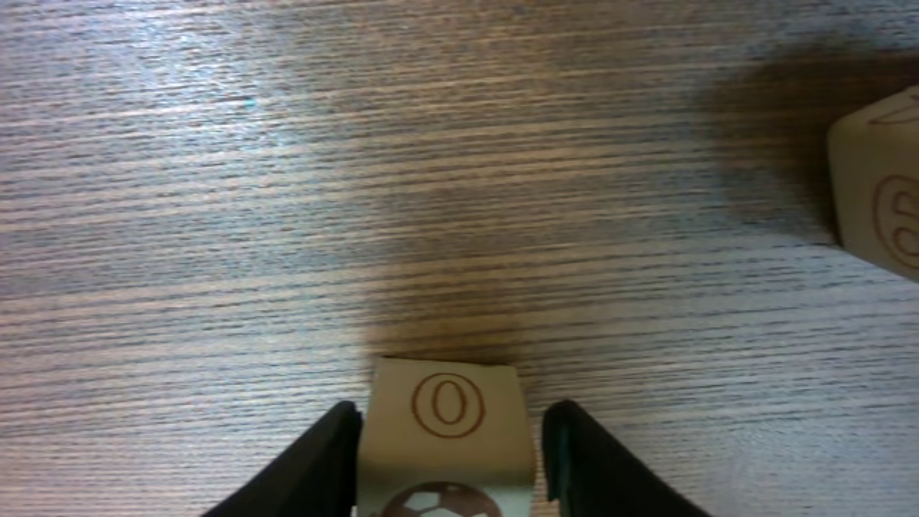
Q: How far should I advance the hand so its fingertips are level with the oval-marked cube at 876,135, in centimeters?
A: 0.9
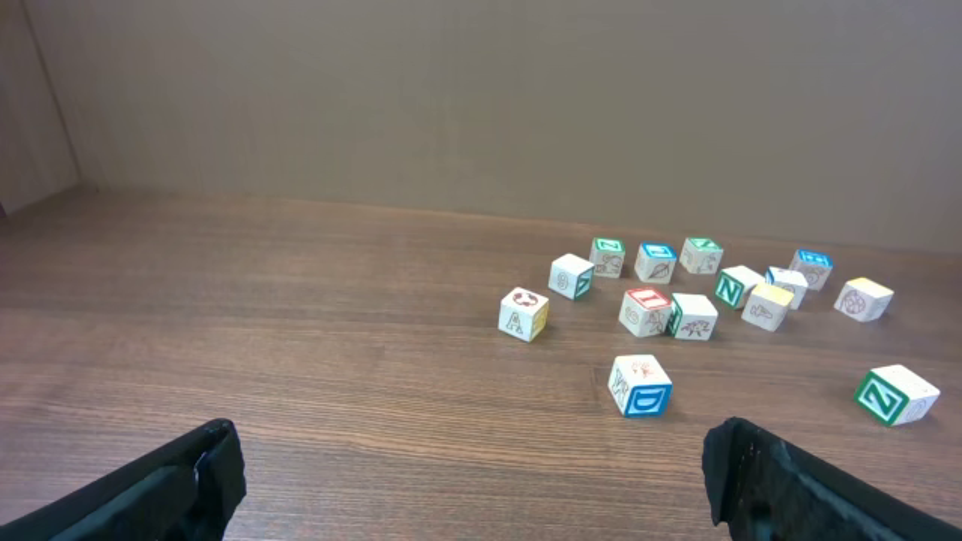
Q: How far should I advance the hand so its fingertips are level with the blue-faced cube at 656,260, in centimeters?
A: 37.7
